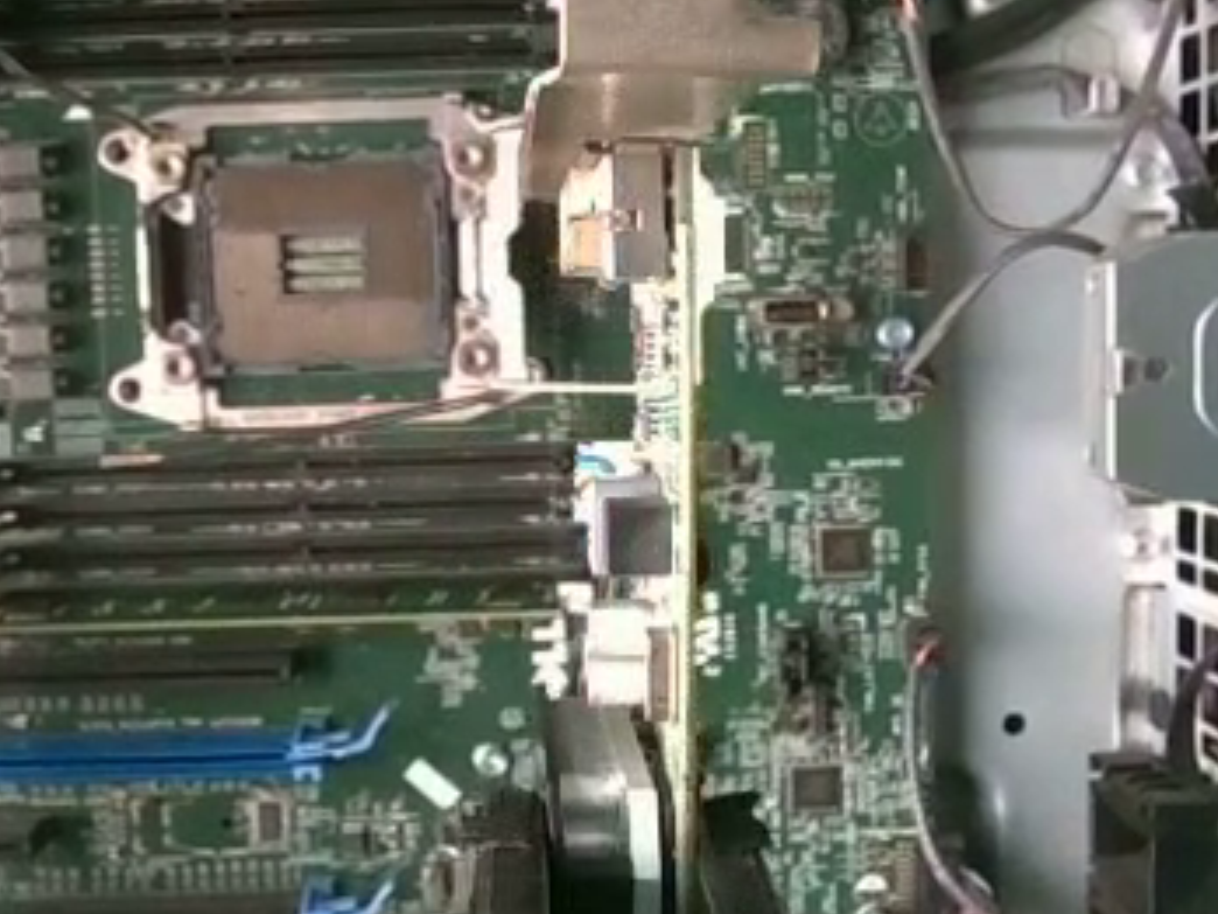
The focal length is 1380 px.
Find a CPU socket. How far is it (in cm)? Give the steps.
Position in the image: (323, 239)
Opposite edges: (143, 271), (506, 255)
Apparent size = sqrt((506 - 143)^2 + (271 - 255)^2) = 363 px
True size ≈ 8.6 cm
Distance from the camera = focal length * true size / apparent size = 1380 * 8.6 / 363 = 32.7 cm
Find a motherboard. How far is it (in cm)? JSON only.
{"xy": [222, 449], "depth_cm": 32.8}
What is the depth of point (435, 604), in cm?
32.5
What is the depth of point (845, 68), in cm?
32.3
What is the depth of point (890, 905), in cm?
34.0
